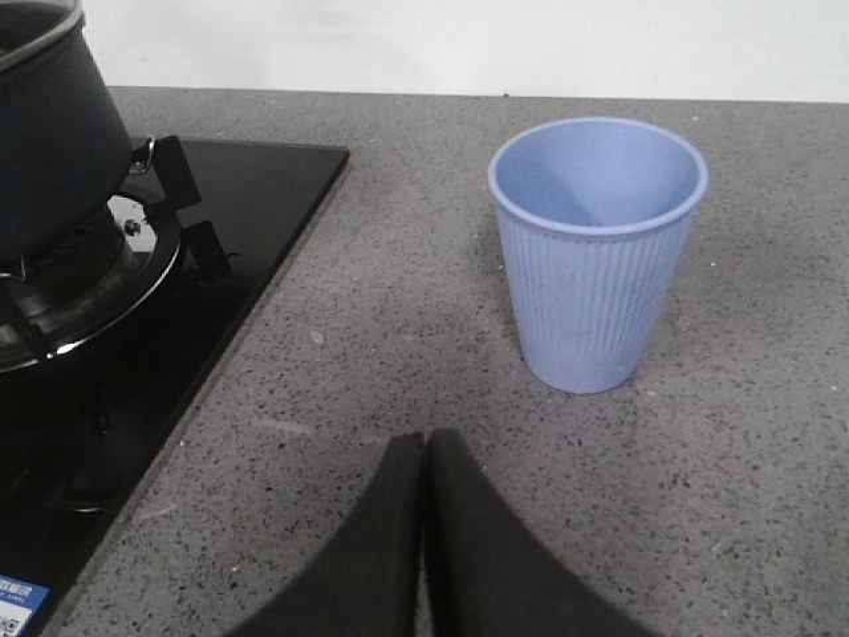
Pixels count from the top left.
Can you tell me the distance from the gripper's fingers to the pot at (x=66, y=149)? (Unit: cm)
=> 28.3 cm
Is the gap between the fingertips and the pale blue ribbed cup at (x=597, y=193) smaller than 12 cm? (yes/no)
=> No
